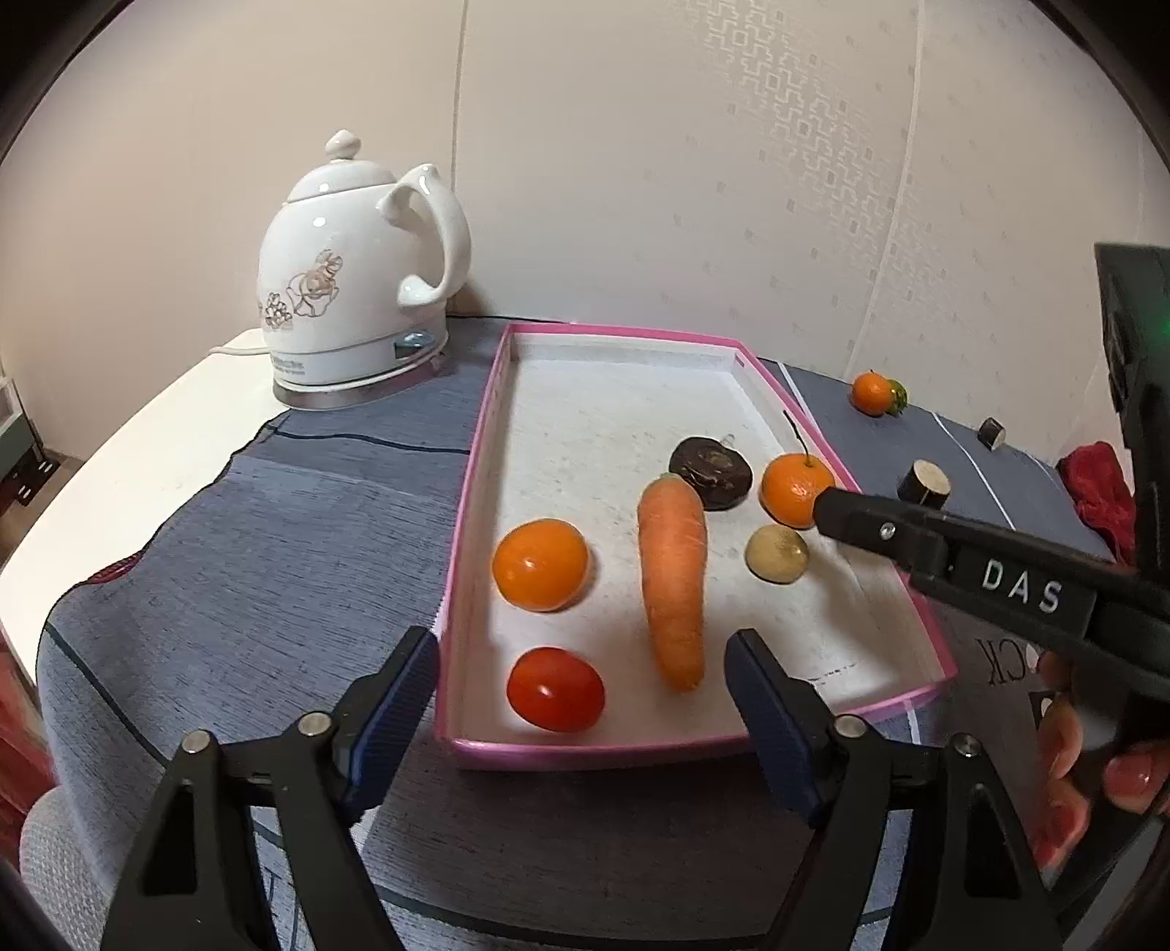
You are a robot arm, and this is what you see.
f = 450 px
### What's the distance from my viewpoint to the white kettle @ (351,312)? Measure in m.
0.235 m

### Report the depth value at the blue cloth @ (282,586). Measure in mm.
163 mm

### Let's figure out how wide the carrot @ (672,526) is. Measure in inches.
0.9 in

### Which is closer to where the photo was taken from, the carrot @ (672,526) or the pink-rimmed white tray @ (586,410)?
the carrot

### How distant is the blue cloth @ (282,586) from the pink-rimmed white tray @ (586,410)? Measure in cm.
20.2 cm

